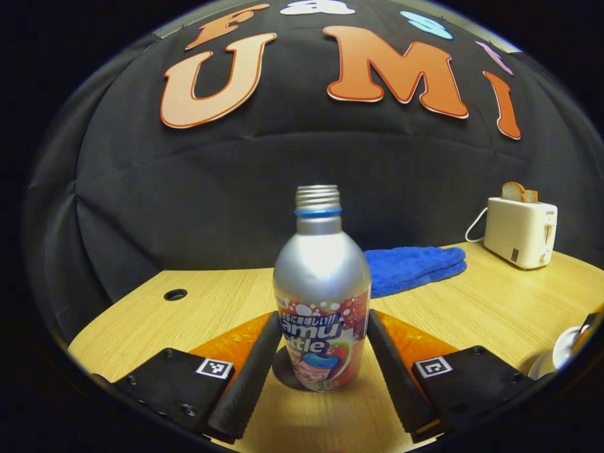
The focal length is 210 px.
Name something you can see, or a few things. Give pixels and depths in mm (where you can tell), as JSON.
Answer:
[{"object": "bottle", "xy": [321, 296], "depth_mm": 90}, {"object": "white teacup", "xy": [562, 355]}, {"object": "table", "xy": [483, 301]}]

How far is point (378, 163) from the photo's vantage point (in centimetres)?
35.5

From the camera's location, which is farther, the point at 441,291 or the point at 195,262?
the point at 195,262

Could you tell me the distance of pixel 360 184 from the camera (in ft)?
1.211

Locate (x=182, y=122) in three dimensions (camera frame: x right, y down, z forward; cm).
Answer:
(-26.2, -25.1, 32.1)

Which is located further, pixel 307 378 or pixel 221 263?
pixel 221 263

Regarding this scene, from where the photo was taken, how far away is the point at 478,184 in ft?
1.225

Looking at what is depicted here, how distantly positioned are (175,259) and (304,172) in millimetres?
384

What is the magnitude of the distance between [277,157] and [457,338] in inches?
16.40

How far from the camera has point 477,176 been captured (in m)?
0.365

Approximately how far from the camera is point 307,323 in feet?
0.309

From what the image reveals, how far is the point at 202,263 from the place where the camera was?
426 millimetres

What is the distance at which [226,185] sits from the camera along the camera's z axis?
1.213ft

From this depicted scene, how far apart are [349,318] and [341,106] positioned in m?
0.385

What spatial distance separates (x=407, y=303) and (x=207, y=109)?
532 millimetres

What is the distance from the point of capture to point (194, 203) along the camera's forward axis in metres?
0.382

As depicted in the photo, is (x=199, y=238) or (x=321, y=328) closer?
(x=321, y=328)

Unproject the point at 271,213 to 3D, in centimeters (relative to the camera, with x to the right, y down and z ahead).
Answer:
(-6.0, -2.9, 39.1)
